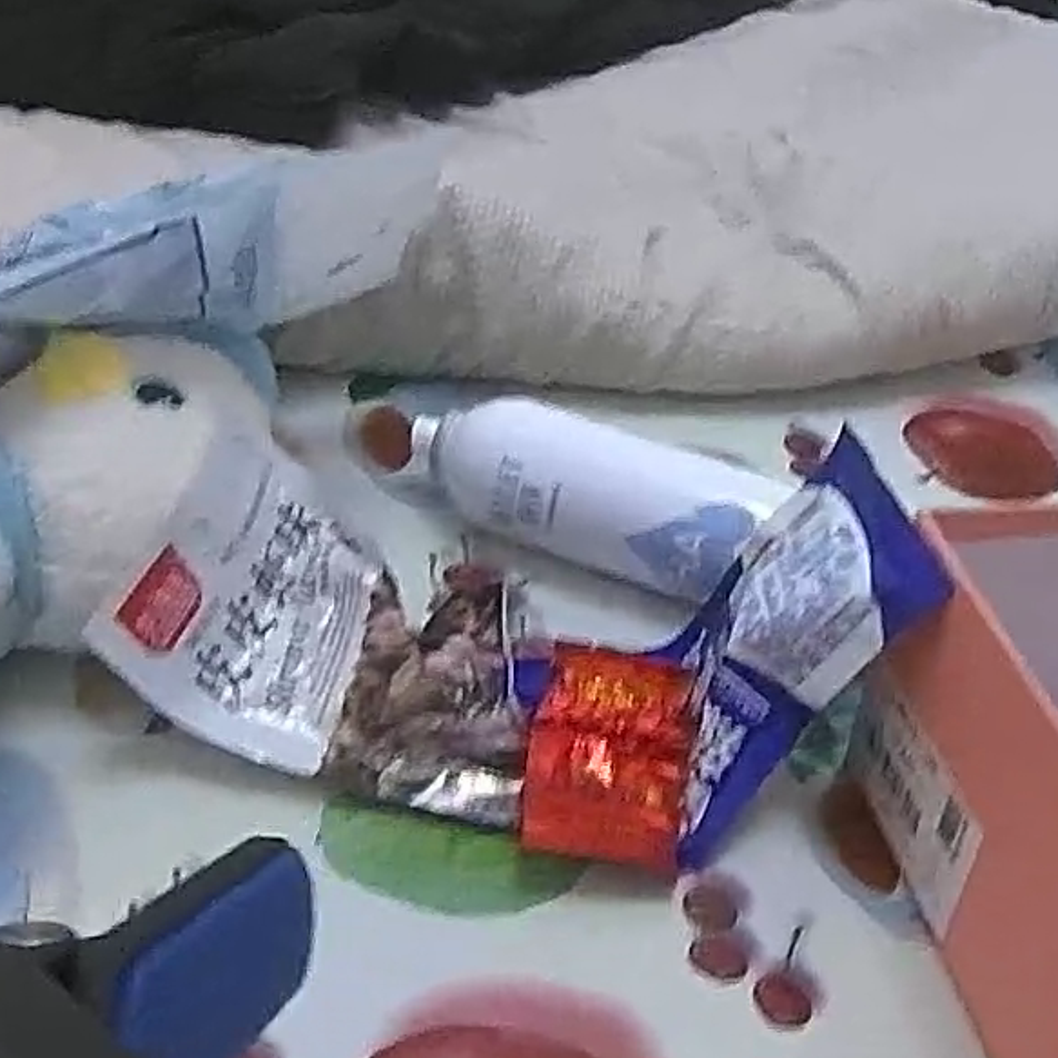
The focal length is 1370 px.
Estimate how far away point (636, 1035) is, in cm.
39.6
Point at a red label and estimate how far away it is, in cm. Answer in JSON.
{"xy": [162, 599], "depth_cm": 43.2}
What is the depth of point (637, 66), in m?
0.800
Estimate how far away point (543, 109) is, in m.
0.751
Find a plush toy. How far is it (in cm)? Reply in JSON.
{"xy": [0, 547], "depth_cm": 40.3}
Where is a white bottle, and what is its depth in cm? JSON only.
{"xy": [581, 492], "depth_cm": 54.0}
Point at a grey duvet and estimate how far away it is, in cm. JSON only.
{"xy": [817, 202], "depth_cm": 73.0}
